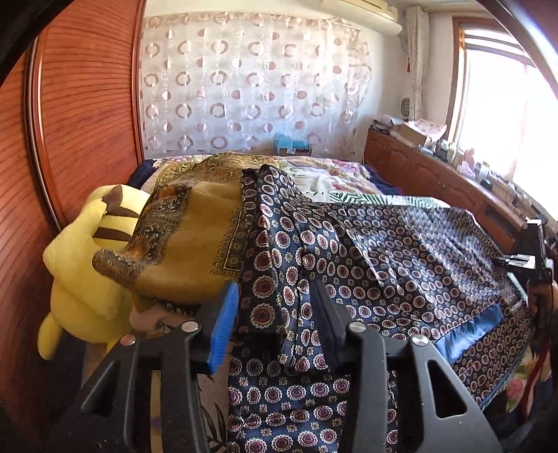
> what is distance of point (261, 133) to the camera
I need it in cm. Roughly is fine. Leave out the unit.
183
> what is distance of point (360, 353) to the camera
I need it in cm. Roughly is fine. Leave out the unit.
6
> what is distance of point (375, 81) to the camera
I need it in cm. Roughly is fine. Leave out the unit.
160
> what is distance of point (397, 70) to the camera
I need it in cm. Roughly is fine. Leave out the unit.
151
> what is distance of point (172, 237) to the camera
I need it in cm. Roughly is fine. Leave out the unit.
20
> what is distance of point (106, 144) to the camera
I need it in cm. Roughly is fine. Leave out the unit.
59
